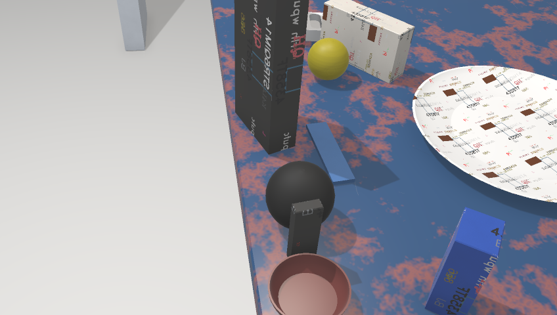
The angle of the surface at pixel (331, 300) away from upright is 90 deg.
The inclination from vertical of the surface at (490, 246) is 90 deg.
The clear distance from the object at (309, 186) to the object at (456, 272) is 107mm.
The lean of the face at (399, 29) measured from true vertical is 89 deg.
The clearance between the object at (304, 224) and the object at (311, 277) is 5mm.
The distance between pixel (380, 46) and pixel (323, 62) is 85mm.
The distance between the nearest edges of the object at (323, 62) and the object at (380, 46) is 24mm.
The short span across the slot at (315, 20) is 18mm.
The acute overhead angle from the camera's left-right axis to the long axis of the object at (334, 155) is 76 deg.
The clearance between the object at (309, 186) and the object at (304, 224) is 7mm.
